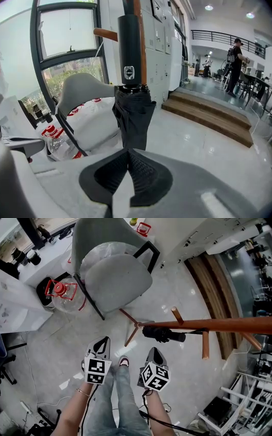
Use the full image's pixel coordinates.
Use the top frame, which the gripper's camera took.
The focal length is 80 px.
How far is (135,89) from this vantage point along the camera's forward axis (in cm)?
11.2

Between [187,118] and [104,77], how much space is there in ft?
5.08

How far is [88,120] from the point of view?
53.6 cm

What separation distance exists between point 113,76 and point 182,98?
4.324 feet

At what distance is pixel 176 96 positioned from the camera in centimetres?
147.0

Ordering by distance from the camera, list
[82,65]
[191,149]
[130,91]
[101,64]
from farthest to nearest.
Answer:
[101,64] → [82,65] → [191,149] → [130,91]

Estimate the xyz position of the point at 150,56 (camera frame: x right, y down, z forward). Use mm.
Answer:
(169, -591, 769)

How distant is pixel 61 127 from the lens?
0.39m

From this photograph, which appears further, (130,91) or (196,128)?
(196,128)

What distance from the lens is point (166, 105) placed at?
136.3cm

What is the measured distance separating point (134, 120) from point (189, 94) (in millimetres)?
1853

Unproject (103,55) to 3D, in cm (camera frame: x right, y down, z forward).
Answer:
(-47.4, -82.6, 97.8)

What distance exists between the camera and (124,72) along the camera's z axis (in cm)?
10.3

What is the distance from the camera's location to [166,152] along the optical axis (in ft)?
2.40

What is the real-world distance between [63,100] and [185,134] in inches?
52.56

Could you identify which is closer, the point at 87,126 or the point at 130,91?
the point at 130,91

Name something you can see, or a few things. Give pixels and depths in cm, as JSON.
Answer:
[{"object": "umbrella", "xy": [132, 109], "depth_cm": 11.8}, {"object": "small square badge", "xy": [128, 73], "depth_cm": 10.1}]

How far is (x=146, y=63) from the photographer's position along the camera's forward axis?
2.532ft
